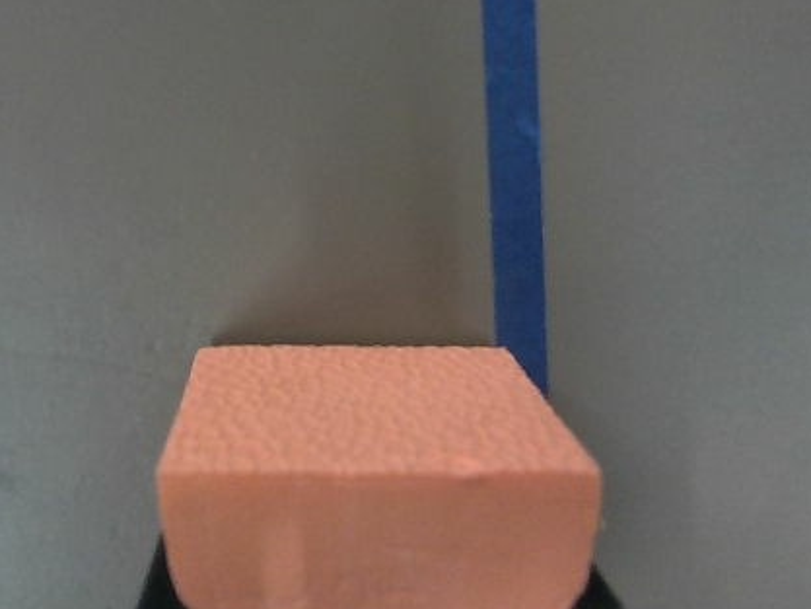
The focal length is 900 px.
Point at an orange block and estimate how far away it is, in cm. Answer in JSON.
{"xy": [380, 512], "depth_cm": 12.3}
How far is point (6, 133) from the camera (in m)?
0.17
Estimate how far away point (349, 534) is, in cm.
12.3
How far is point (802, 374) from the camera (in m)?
0.18
